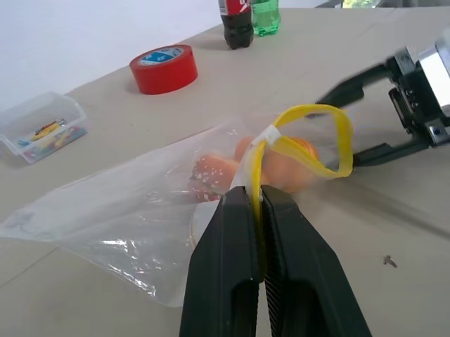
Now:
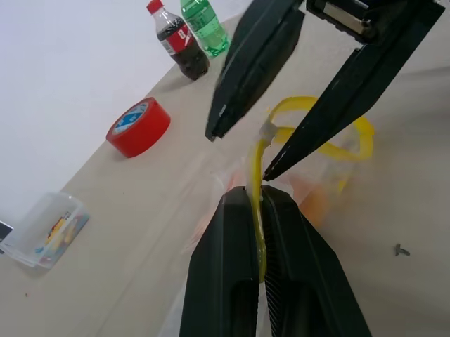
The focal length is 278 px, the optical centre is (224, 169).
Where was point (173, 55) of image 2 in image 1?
[223, 16]
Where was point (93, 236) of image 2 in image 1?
[86, 151]
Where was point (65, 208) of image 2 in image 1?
[62, 114]
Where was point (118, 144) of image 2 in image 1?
[139, 76]
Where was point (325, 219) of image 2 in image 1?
[328, 214]
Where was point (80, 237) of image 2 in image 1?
[71, 147]
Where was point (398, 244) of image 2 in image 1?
[388, 256]
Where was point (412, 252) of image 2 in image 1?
[398, 265]
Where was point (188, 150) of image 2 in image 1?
[208, 109]
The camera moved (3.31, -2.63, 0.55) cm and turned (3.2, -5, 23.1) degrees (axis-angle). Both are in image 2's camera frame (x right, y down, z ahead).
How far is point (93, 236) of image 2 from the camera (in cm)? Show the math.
In image 1: (86, 151)
Lens distortion: small
With the camera's turn undone = (86, 151) rotated by (-3.2, 5, -23.1) degrees = (121, 215)
Shift in x = 121 - 93 = 28 px
Pixels from centre = 121 - 224 = -103 px
Depth = (focal length * move right - pixels from centre * move ahead) / shift = (278 * 3.31 - (-103) * 0.55) / 28 = (920.18 - (-56.65)) / 28 = 976.83 / 28 = 34.9 cm
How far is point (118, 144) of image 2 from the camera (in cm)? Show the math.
In image 1: (139, 76)
Lens distortion: small
With the camera's turn undone = (139, 76) rotated by (-3.2, 5, -23.1) degrees = (140, 129)
Shift in x = 140 - 118 = 22 px
Pixels from centre = 140 - 224 = -84 px
Depth = (focal length * move right - pixels from centre * move ahead) / shift = (278 * 3.31 - (-84) * 0.55) / 22 = (920.18 - (-46.2)) / 22 = 966.38 / 22 = 43.9 cm
